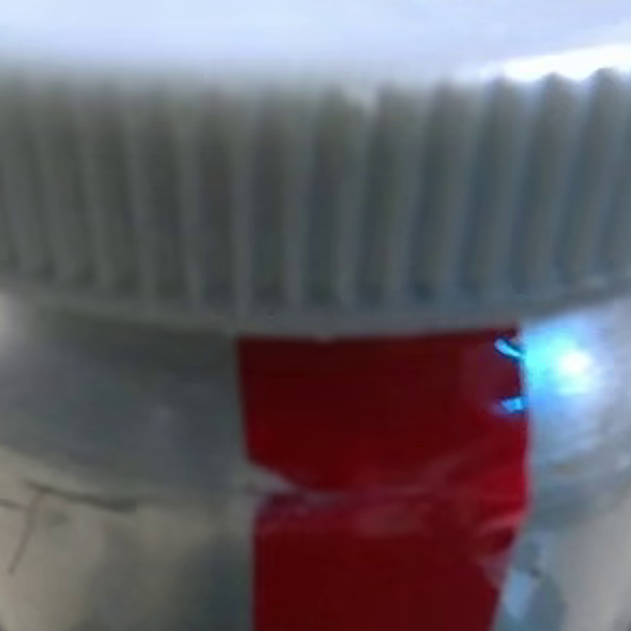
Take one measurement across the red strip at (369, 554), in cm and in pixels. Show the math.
Real span: about 1.7 cm
Edge pixels: (254, 558), (508, 550)
Span in pixels = sqrt((508 - 254)^2 + (558 - 550)^2) = 254 px
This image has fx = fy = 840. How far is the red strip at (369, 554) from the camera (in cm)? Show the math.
Depth = focal length * real span / span in pixels = 840 * 1.7 / 254 = 5.6 cm
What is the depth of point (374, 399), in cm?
5.2
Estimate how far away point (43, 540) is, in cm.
6.2
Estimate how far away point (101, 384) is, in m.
0.055
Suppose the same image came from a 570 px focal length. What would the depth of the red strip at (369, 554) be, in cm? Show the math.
Depth = focal length * real span / span in pixels = 570 * 1.7 / 254 = 3.8 cm
